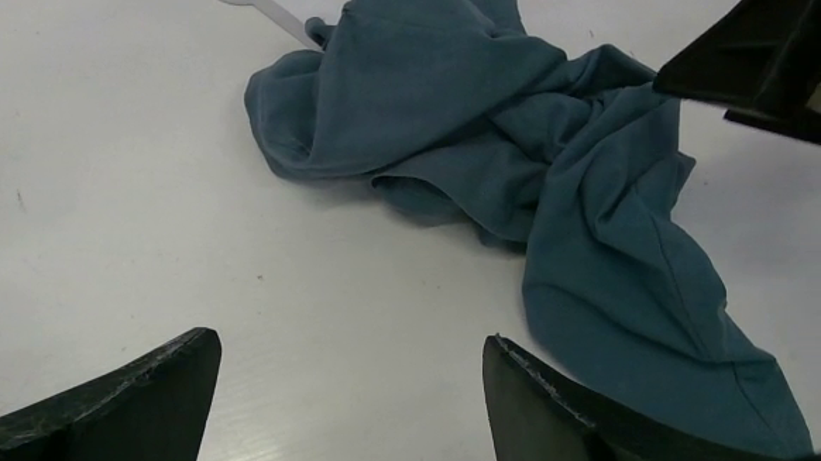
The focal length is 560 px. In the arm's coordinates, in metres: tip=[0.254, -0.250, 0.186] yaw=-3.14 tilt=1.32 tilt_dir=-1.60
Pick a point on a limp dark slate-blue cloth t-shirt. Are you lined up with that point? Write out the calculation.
Limp dark slate-blue cloth t-shirt: pixel (430, 96)
Going straight down, the gripper lands at: (323, 447)
Offset right in the image ≈ 0.047 m
Offset up in the image ≈ 0.174 m
Image right, in the arm's axes = (cos(yaw), sin(yaw)) = (cos(-3.14), sin(-3.14)) = (-1.000, -0.002)
Image up, in the arm's axes = (-sin(yaw), cos(yaw)) = (0.002, -1.000)
Move = offset right · image right + offset up · image up = 0.047 · (-1.000, -0.002) + 0.174 · (0.002, -1.000) = (-0.047, -0.174) m
New position = tip + move = (0.254, -0.250) + (-0.047, -0.174) = (0.207, -0.424) m
Length of the move = √((-0.047)² + (-0.174)²) = 0.180 m
Lined up (within 0.02 m)? 0.180 ≥ 0.02, so no
